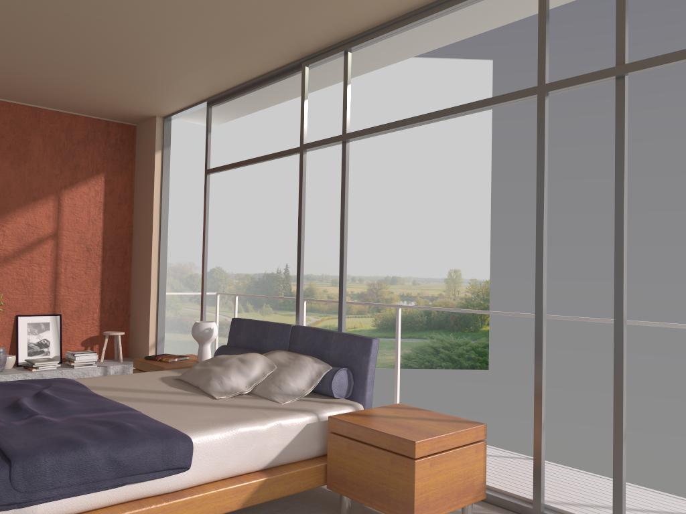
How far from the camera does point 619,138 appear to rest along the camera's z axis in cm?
304

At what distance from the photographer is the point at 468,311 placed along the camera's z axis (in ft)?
15.0

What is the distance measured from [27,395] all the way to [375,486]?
2035mm

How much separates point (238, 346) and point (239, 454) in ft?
6.17

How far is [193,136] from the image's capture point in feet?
78.4

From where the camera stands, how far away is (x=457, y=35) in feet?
14.7

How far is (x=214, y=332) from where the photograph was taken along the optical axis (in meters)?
5.03

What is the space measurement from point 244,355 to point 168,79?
3063 millimetres

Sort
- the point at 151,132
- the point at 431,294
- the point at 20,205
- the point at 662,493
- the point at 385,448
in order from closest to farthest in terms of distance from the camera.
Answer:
1. the point at 385,448
2. the point at 662,493
3. the point at 20,205
4. the point at 151,132
5. the point at 431,294

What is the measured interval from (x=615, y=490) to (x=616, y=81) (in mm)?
2081

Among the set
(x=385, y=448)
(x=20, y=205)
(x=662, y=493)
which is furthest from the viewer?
(x=20, y=205)

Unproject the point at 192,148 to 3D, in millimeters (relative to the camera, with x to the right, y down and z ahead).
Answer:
(-6045, -4375, 23877)

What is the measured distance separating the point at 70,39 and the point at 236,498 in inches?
150

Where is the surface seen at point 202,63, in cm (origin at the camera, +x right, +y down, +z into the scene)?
(-123, -169, 521)

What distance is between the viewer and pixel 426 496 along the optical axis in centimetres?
278

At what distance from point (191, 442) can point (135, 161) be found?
5394 millimetres

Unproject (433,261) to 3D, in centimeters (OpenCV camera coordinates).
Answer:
(368, 18, 2406)

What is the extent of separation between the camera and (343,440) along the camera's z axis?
311 cm

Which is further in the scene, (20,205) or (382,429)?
(20,205)

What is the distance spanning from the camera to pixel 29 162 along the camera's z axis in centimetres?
659

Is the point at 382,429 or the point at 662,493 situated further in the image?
the point at 662,493

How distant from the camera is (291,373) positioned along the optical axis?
12.2ft
